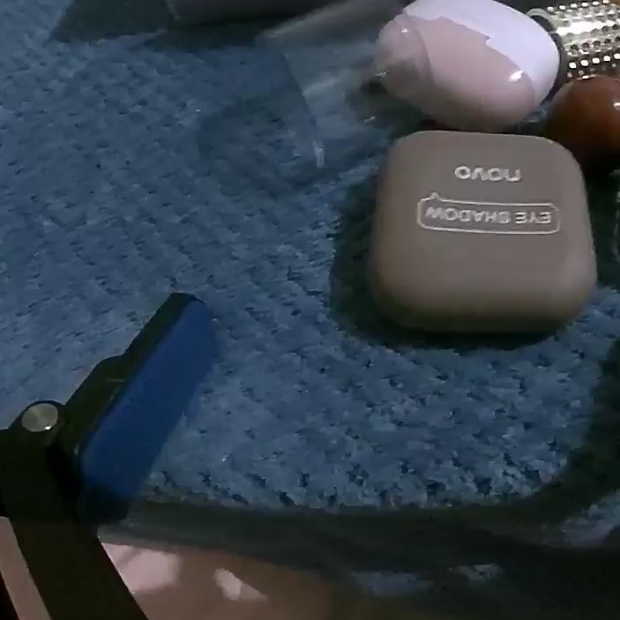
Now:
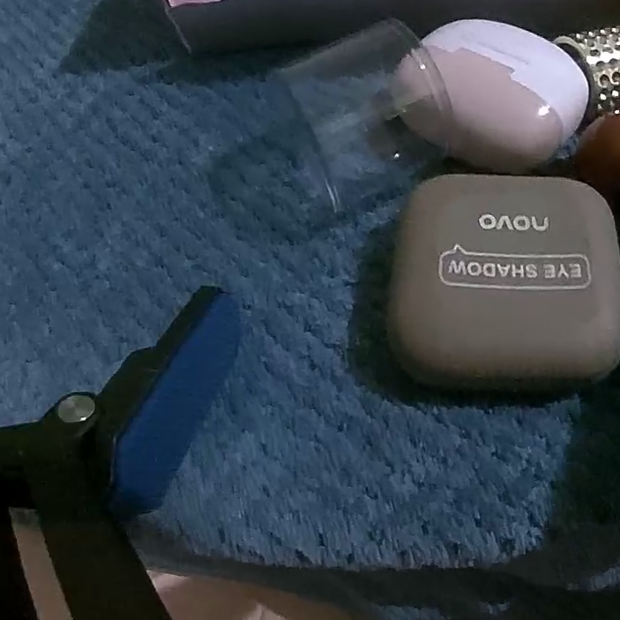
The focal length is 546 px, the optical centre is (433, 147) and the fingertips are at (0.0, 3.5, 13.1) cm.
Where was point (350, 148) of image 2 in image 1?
[331, 111]
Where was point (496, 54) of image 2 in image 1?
[472, 23]
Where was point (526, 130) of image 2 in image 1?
[500, 93]
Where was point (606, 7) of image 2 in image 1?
out of view
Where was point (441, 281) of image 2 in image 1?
[419, 226]
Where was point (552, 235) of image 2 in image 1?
[523, 186]
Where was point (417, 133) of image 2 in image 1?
[397, 96]
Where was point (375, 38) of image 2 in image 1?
[358, 6]
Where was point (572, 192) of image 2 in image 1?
[543, 148]
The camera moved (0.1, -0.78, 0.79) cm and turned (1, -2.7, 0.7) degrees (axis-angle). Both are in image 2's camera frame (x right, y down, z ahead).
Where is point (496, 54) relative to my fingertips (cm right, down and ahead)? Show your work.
Same point in image 1: (472, 23)
Lens distortion: small
Corrected for the turn = (472, 23) rotated by (-1, 2.7, -0.7) degrees = (496, 32)
Disparity in y = 32 - 54 = -22 px
Pixels from centre = 32 - 147 = -115 px
Depth = (focal length * move down - pixels from centre * move ahead) / disparity = (546 * (-0.78) - (-115) * 0.79) / (-22) = (-425.88 - (-90.85)) / (-22) = -335.03 / (-22) = 15.2 cm
Right of the camera = (x - centre x) * depth / focal length = (496 - 433) * 15.2 / 546 = 1.8 cm
Down from the camera = (y - centre y) * depth / focal length = (54 - 147) * 15.2 / 546 = -2.6 cm
Offset = (right, down, depth) - fingertips = (1.8, -2.6, 15.2) - (0.0, 3.5, 13.1) = (1.8, -6.1, 2.1) cm
Between the fingers? no
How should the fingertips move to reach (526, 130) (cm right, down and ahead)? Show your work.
Same point in image 1: (500, 93)
Lens distortion: small
Corrected for the turn = (500, 93) rotated by (-1, 2.7, -0.7) degrees = (526, 101)
Disparity in y = 101 - 130 = -29 px
Pixels from centre = 101 - 147 = -46 px
Depth = (focal length * move down - pixels from centre * move ahead) / disparity = (546 * (-0.78) - (-46) * 0.79) / (-29) = (-425.88 - (-36.34)) / (-29) = -389.54 / (-29) = 13.4 cm
Right of the camera = (x - centre x) * depth / focal length = (526 - 433) * 13.4 / 546 = 2.3 cm
Down from the camera = (y - centre y) * depth / focal length = (130 - 147) * 13.4 / 546 = -0.4 cm
Offset = (right, down, depth) - fingertips = (2.3, -0.4, 13.4) - (0.0, 3.5, 13.1) = (2.3, -3.9, 0.3) cm
Between the fingers? no
